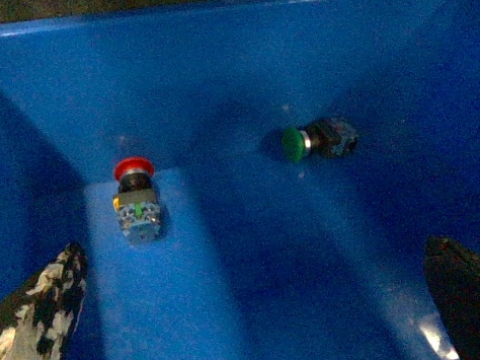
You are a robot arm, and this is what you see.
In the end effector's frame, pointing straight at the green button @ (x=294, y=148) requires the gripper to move down.
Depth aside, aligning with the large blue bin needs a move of 39 millimetres right and 189 millimetres down.
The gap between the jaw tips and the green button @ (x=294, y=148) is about 327 millimetres.
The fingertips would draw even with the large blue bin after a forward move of 162 millimetres.
